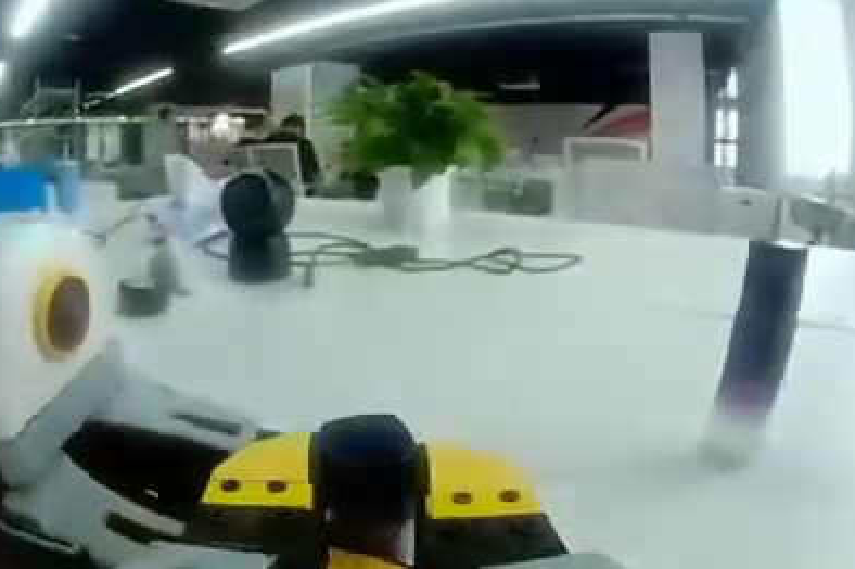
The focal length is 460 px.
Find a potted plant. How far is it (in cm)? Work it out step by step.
Pixel: (417, 129)
Endpoints: (370, 172), (475, 95)
Size in the image = √((475 - 370)² + (172 - 95)²) = 130 px
Actual size ≈ 24.9 cm
Depth = focal length · actual size / size in the image = 460 · 24.9 / 130 = 88.1 cm
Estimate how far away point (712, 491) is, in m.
0.151
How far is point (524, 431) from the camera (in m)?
0.236
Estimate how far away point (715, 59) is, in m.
4.107
